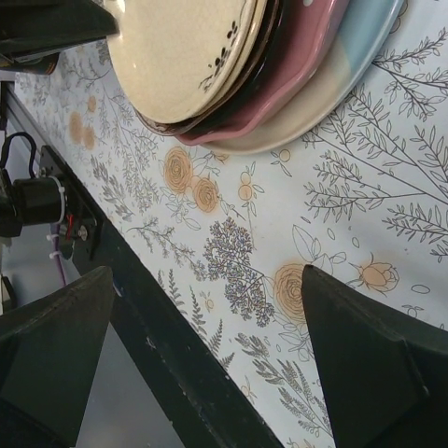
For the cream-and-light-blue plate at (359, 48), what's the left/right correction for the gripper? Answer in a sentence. To be in line with the cream-and-light-blue plate at (359, 48), the fingertips should slide 2.9 inches right.
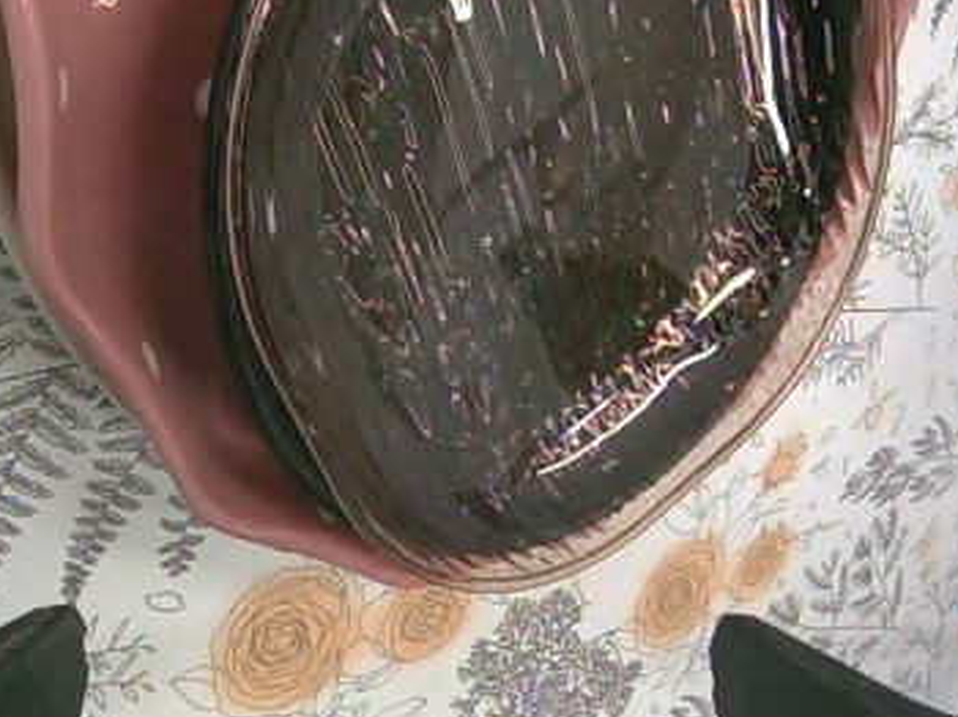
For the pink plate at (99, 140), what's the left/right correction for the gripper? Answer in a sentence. To be in line with the pink plate at (99, 140), the fingertips should slide 1.7 inches left.
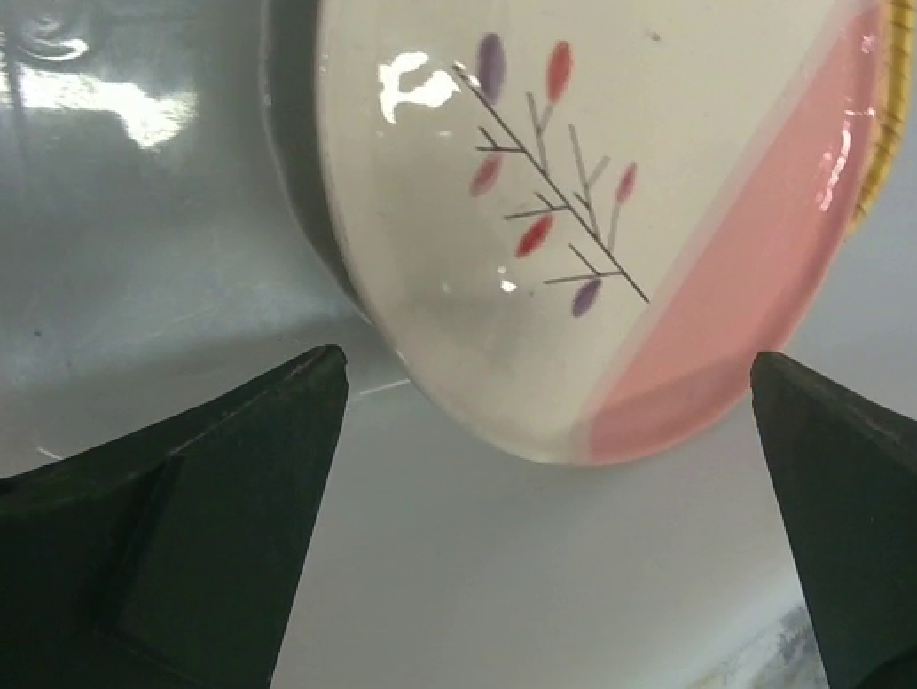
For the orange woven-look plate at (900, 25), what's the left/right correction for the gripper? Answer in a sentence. To be in line with the orange woven-look plate at (900, 25), the fingertips should slide 5.2 inches right.
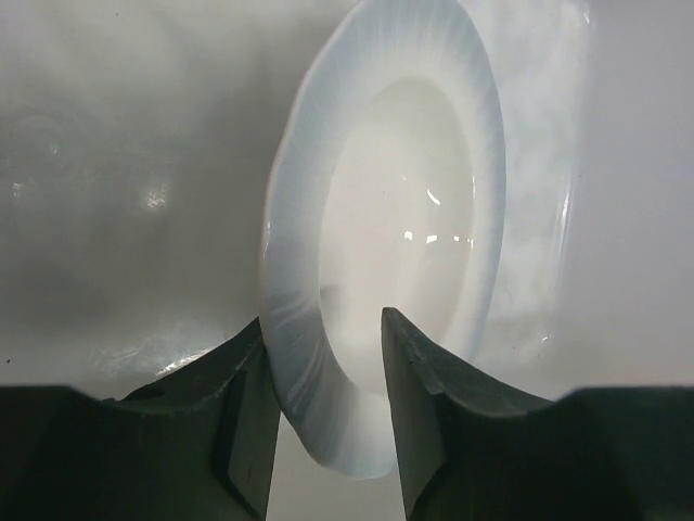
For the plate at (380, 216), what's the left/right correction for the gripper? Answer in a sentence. To be in line with the plate at (380, 216), the fingertips should slide 0.8 inches right.
